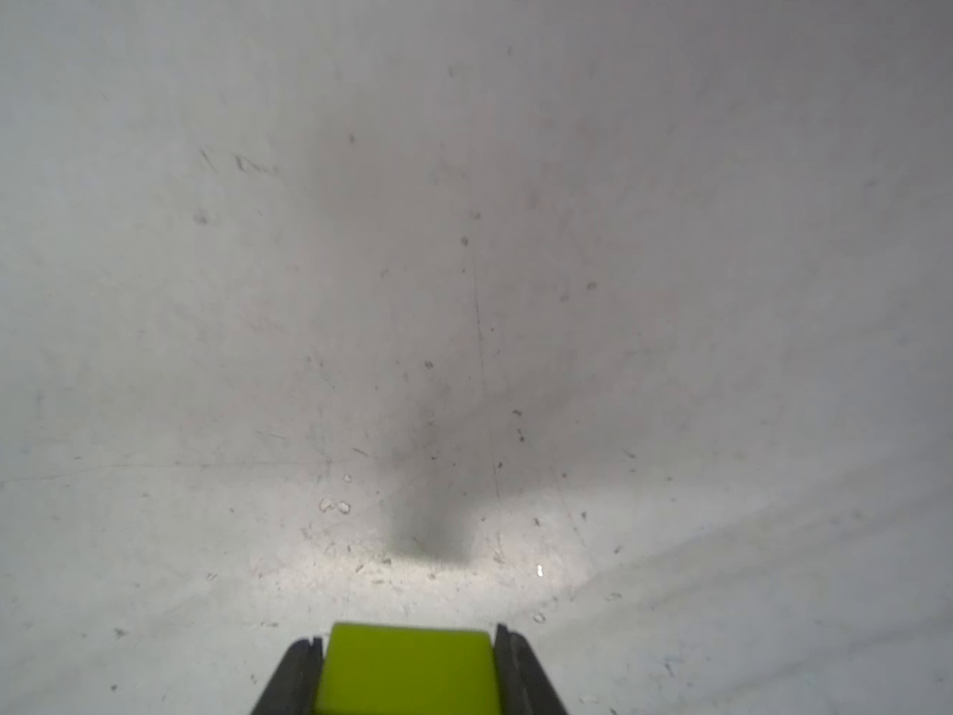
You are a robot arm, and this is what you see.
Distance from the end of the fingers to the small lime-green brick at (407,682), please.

15 millimeters

